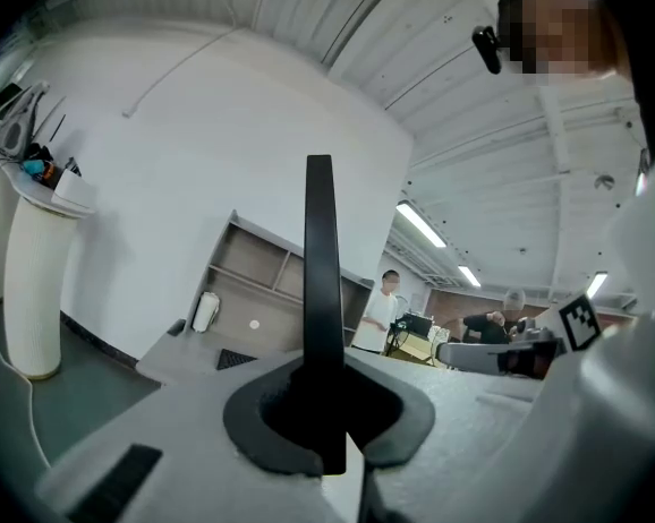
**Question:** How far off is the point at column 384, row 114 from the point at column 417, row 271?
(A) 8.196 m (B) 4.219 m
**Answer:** B

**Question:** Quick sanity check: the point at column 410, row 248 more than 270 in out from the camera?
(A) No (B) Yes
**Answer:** A

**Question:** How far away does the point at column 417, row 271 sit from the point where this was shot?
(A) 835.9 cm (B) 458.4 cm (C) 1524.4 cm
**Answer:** B

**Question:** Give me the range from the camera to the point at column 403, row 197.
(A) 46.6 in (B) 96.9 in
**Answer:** B

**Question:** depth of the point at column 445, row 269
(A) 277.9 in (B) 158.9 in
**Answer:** B

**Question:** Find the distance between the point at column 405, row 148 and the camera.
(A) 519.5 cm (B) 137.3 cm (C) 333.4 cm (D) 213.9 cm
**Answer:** B

